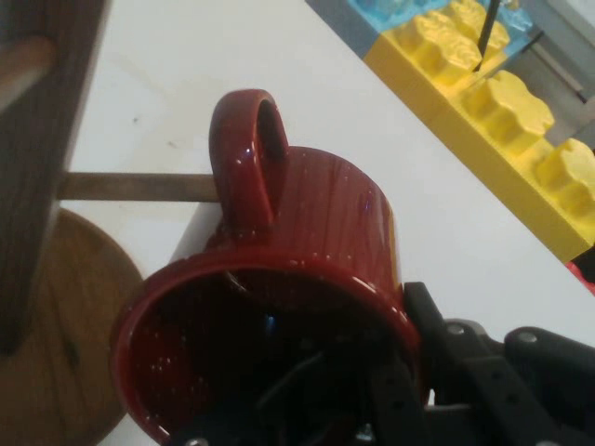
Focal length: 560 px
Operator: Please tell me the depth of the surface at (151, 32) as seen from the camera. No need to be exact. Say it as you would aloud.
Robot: nineteen inches
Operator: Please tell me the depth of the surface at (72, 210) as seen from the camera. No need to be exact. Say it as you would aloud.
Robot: fourteen inches
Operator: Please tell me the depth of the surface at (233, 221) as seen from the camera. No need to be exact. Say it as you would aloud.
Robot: six inches
